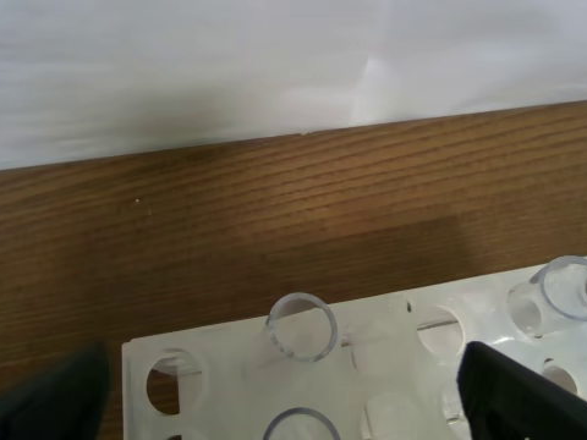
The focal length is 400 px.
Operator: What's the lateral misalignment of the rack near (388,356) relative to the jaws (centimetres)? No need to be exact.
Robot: right 3 centimetres
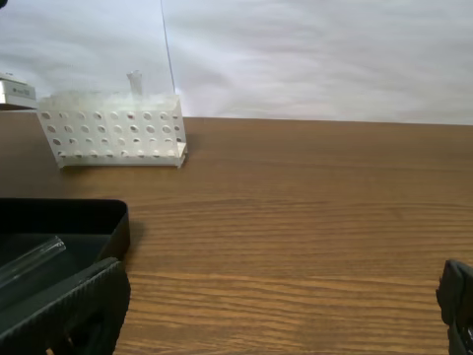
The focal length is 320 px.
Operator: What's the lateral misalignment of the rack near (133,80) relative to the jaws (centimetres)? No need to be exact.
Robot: left 23 centimetres
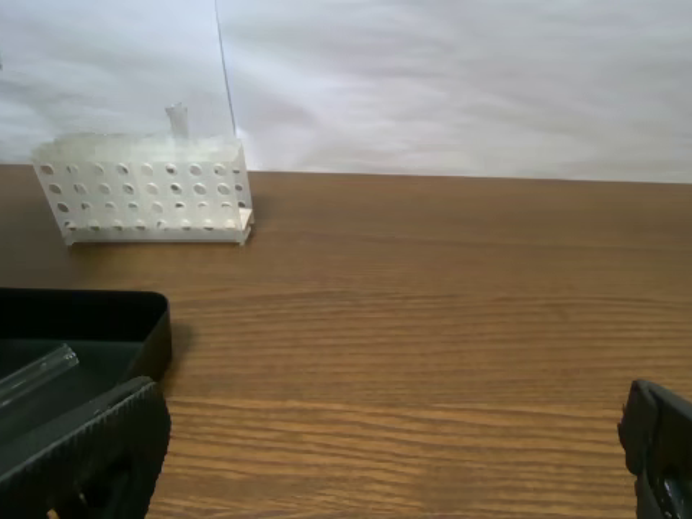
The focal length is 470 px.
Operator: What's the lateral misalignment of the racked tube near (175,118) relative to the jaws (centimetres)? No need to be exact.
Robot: left 23 centimetres
